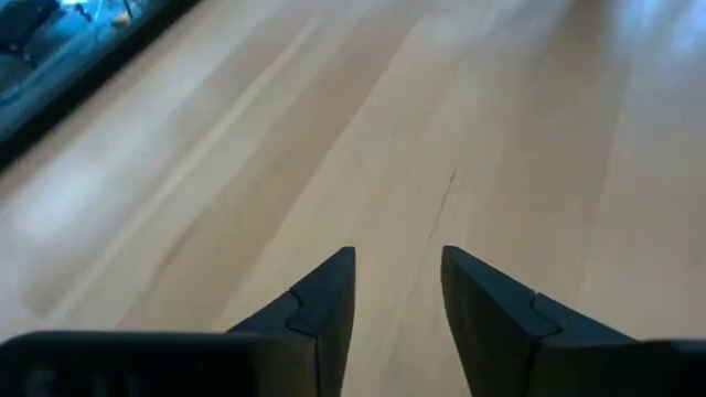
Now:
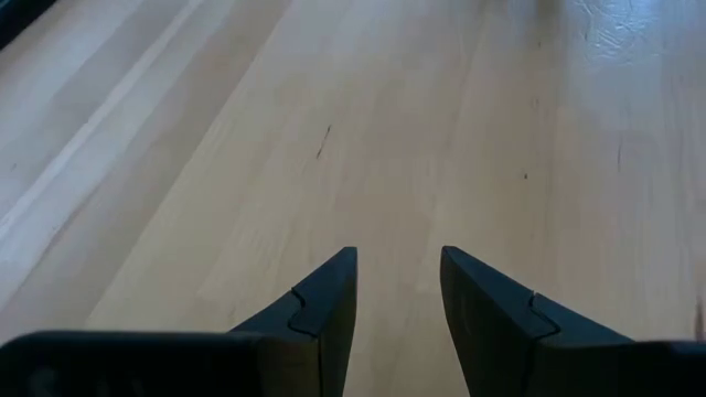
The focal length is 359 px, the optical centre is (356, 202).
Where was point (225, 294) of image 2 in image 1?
hidden
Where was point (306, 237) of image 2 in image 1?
[428, 294]
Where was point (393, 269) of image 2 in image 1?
hidden
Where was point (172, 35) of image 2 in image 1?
[280, 65]
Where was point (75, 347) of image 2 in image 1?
on the gripper
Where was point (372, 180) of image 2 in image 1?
[500, 237]
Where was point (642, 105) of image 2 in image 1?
out of view
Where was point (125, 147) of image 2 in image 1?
[234, 174]
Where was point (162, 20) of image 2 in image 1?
[270, 50]
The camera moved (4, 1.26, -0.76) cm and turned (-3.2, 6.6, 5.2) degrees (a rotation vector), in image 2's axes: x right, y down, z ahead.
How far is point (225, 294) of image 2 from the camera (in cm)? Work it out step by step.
Match in image 1: hidden, so can't triangulate
Depth by eye ≈ 16.0 cm
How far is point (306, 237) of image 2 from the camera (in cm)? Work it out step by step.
Match in image 1: (428, 294)
Lens distortion: small
Corrected for the turn = (428, 294) rotated by (3.2, -6.6, -5.2) degrees = (392, 267)
Disparity in x = 392 - 306 = 86 px
Pixels from centre = 392 - 356 = 36 px
Depth = (focal length * move right - pixels from centre * move ahead) / disparity = (359 * 4 - 36 * (-0.76)) / 86 = (1436 - (-27.36)) / 86 = 1463.36 / 86 = 17.0 cm
